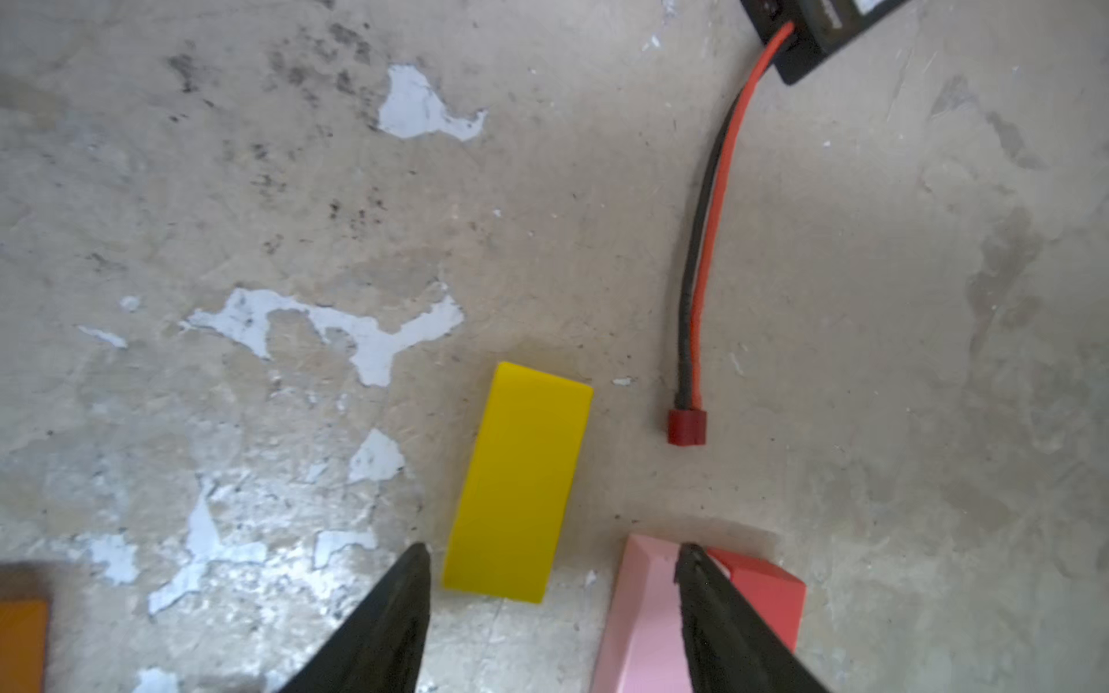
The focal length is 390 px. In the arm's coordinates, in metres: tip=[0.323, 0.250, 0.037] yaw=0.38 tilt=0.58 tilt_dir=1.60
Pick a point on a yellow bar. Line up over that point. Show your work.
Yellow bar: at (518, 482)
Spot straight below the gripper: (539, 547)
Error right in the image: about -0.005 m
Error up in the image: about 0.016 m
Image right, in the arm's axes = (cos(yaw), sin(yaw)) = (cos(0.38), sin(0.38)) = (0.929, 0.371)
Image up, in the arm's axes = (-sin(yaw), cos(yaw)) = (-0.371, 0.929)
Move = error right * image right + error up * image up = -0.005 * (0.929, 0.371) + 0.016 * (-0.371, 0.929) = (-0.011, 0.013) m
New position = tip + move = (0.323, 0.250) + (-0.011, 0.013) = (0.312, 0.263) m
Length of the move = sqrt((-0.011)^2 + 0.013^2) = 0.017 m
Lined up already (within 0.02 m)? 0.017 < 0.02, so yes
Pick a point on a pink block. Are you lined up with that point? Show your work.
Pink block: at (646, 618)
Spot straight below the gripper: (539, 547)
Error right in the image: about 0.032 m
Error up in the image: about -0.022 m
Image right, in the arm's axes = (cos(yaw), sin(yaw)) = (cos(0.38), sin(0.38)) = (0.929, 0.371)
Image up, in the arm's axes = (-sin(yaw), cos(yaw)) = (-0.371, 0.929)
Move = error right * image right + error up * image up = 0.032 * (0.929, 0.371) + (-0.022) * (-0.371, 0.929) = (0.038, -0.009) m
New position = tip + move = (0.323, 0.250) + (0.038, -0.009) = (0.361, 0.241) m
Length of the move = sqrt(0.038^2 + (-0.009)^2) = 0.039 m
Lined up (within 0.02 m)? 0.039 >= 0.02, so no
